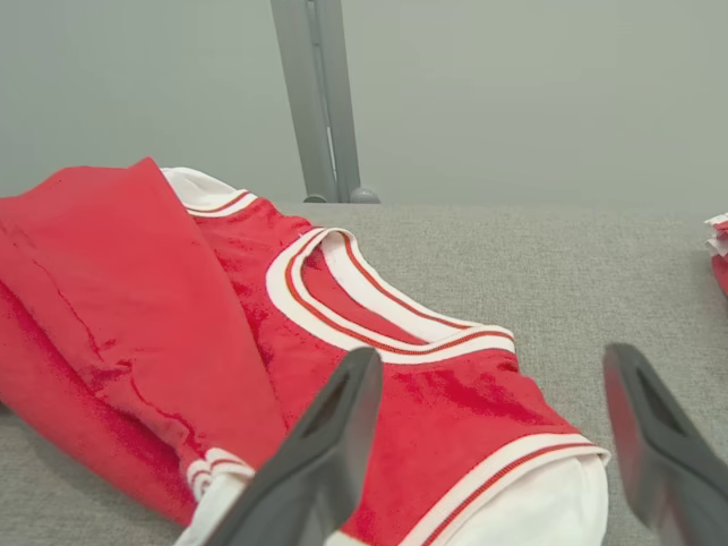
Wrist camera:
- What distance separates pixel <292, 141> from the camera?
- roughly 698 millimetres
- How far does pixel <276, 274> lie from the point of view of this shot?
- roughly 296 millimetres
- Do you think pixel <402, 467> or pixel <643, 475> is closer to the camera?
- pixel <643, 475>
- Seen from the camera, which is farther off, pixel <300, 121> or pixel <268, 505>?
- pixel <300, 121>
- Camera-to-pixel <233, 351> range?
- roughly 227 millimetres
